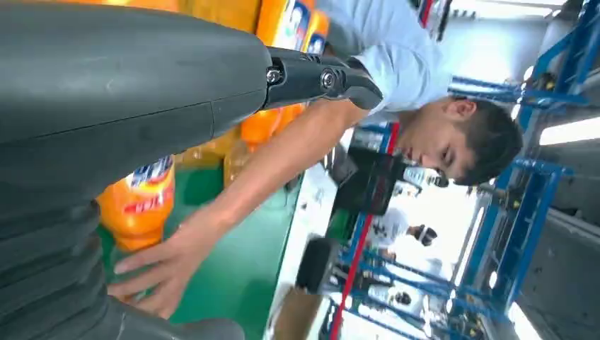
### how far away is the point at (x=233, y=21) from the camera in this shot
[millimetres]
approximately 431 mm

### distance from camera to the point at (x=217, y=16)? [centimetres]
approximately 40.5 cm

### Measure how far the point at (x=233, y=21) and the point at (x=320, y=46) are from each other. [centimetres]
approximately 19.0 cm

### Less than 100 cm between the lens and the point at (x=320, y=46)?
yep

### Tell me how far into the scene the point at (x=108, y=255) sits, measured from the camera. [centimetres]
approximately 36.1 cm

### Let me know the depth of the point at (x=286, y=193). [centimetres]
approximately 81.4 cm

